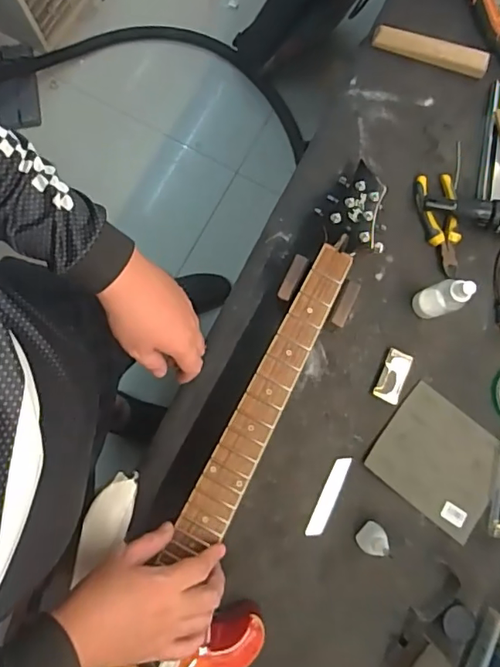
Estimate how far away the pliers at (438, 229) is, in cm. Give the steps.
Edge pixels: (438, 175), (454, 277)
Actual span across the line of sight ≈ 15.0 cm
Span in the image = √((454 − 438)² + (277 − 175)²) = 103 px
Focal length ≈ 510 px
Depth = focal length × actual span / span in the image = 510 × 15.0 / 103 = 74.3 cm
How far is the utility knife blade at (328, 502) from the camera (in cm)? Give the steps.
Edge pixels: (345, 457), (312, 536)
Actual span across the line of sight ≈ 11.2 cm
Span in the image = √((345 − 312)² + (536 − 457)²) = 86 px
Depth = focal length × actual span / span in the image = 510 × 11.2 / 86 = 66.4 cm
